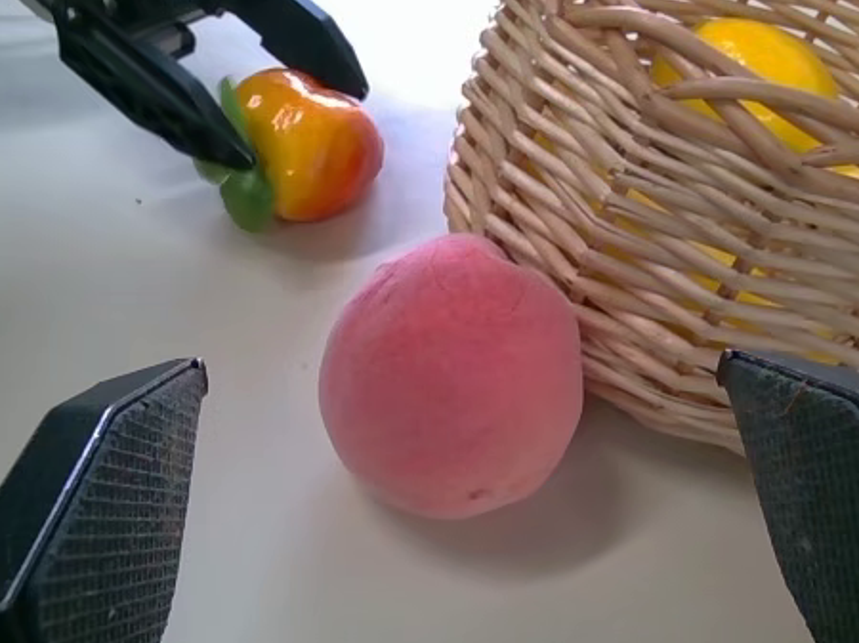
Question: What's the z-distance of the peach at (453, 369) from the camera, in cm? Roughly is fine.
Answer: I'd estimate 18 cm.

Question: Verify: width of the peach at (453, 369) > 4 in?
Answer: No

